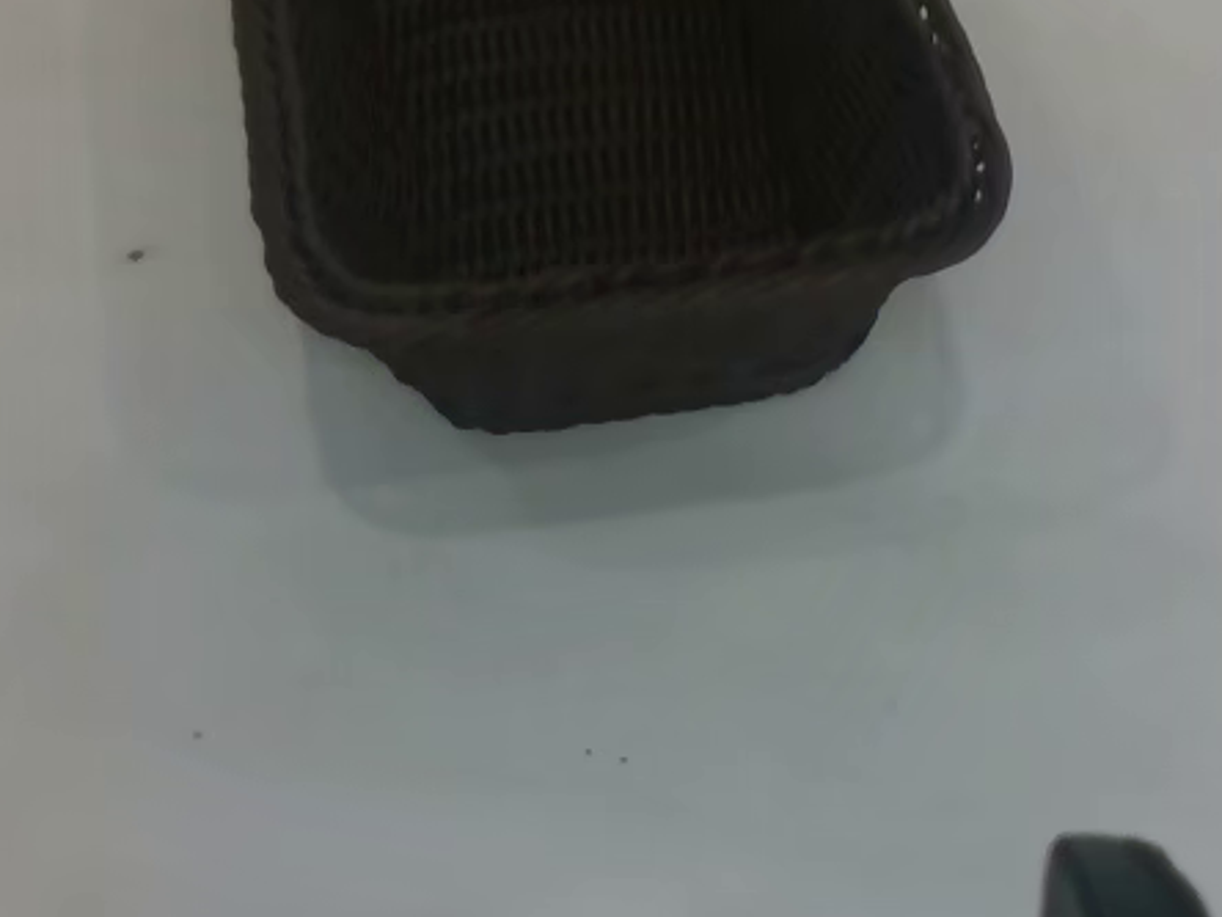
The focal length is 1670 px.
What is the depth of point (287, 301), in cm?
41.8
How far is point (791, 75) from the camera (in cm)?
55.2
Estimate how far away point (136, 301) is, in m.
0.540
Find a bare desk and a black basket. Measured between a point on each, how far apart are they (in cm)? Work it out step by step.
Bare desk: at (582, 833), depth ≈ 45.5 cm
Black basket: at (609, 323), depth ≈ 41.6 cm
Difference across the image ≈ 13.4 cm
Depth difference = 45.5 - 41.6 = 3.9 cm
Straight-line distance = √(difference across the image² + depth difference²) = √(13.4² + 3.9²) = 14.0 cm
